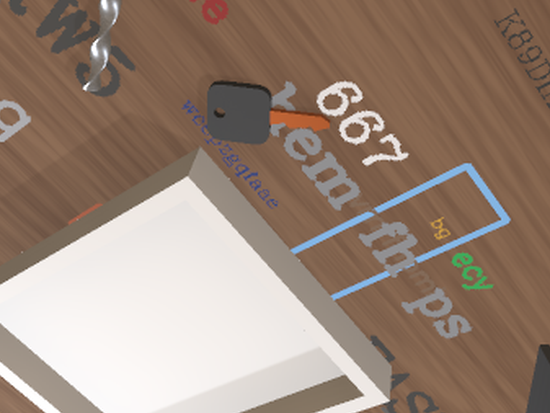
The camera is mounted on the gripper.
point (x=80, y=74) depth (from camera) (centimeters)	28.4
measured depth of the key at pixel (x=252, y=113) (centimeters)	27.9
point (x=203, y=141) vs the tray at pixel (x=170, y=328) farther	tray at pixel (x=170, y=328)
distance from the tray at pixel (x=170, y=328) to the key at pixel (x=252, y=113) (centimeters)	11.9
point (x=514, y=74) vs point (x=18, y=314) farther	point (x=18, y=314)
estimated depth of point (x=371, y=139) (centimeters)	28.1
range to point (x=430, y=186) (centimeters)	28.9
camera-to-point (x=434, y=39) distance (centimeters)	25.6
